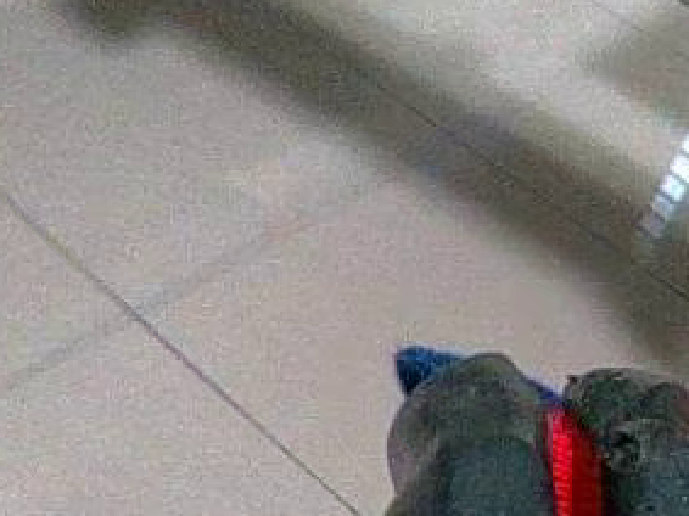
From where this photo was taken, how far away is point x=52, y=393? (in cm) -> roughly 99.9cm
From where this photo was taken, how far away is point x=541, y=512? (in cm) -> roughly 6.5cm
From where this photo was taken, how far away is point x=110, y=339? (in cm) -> roughly 105.5cm
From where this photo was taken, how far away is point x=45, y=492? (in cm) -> roughly 92.2cm
